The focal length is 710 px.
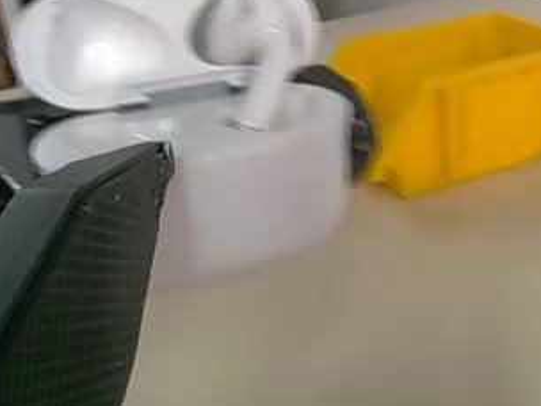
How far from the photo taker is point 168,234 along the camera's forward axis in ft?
0.397

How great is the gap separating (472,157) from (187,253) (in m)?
0.342

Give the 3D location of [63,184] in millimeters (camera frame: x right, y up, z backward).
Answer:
(-23, 2, -83)

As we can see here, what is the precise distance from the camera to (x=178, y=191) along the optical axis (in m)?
0.119

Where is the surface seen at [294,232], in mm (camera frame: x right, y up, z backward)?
(4, -5, -127)

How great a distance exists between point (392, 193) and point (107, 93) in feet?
1.084

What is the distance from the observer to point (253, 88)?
0.398 ft

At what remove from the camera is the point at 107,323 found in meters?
0.083

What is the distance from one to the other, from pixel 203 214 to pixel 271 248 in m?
0.014

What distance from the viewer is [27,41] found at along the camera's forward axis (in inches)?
4.88

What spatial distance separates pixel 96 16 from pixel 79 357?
0.068 meters

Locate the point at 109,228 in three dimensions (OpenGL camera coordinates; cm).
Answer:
(-1.8, -0.3, -8.3)

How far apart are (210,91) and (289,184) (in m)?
0.022

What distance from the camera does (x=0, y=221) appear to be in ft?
0.255

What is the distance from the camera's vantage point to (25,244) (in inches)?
2.85

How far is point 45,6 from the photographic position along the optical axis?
0.123 m

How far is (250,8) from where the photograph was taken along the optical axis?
0.401 feet
